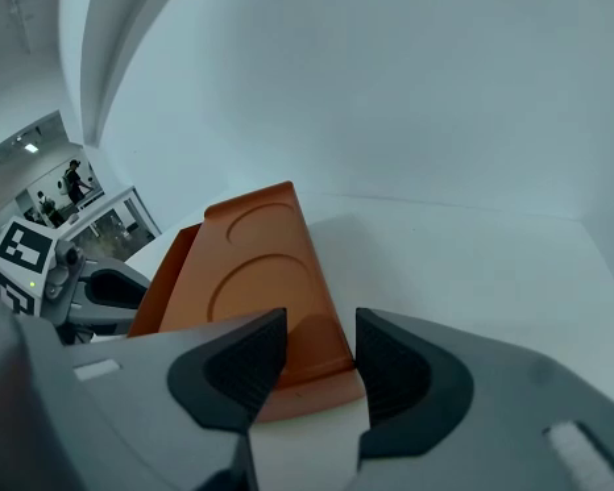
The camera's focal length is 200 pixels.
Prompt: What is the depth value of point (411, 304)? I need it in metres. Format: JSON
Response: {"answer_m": 0.209}

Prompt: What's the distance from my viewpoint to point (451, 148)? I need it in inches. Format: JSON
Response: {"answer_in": 8.9}

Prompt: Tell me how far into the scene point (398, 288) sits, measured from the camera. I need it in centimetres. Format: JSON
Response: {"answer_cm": 22.7}

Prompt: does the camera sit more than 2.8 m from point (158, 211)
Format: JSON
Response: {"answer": false}

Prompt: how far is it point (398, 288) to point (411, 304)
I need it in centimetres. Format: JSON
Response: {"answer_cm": 2.5}

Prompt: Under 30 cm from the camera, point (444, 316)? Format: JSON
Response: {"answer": true}

